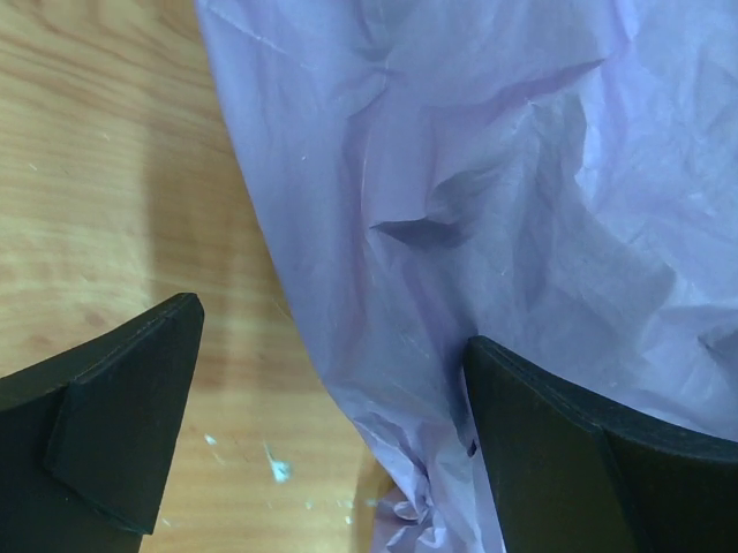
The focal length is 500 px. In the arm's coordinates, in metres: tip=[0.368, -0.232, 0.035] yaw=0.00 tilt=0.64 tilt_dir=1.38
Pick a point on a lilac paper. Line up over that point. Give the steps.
Lilac paper: pixel (524, 161)
Going straight down, the gripper lands at: (321, 333)
Gap right in the image ≈ 0.063 m
Gap up in the image ≈ 0.054 m
Image right, in the arm's axes = (cos(yaw), sin(yaw)) = (cos(0.00), sin(0.00)) = (1.000, 0.000)
Image up, in the arm's axes = (-sin(yaw), cos(yaw)) = (0.000, 1.000)
Move = gap right × image right + gap up × image up = 0.063 × (1.000, 0.000) + 0.054 × (0.000, 1.000) = (0.063, 0.054) m
Goal = tip + move = (0.368, -0.232) + (0.063, 0.054) = (0.431, -0.178) m
Length of the move = √(0.063² + 0.054²) = 0.083 m
Lined up before moving (within 0.02 m)? 0.083 ≥ 0.02, so no
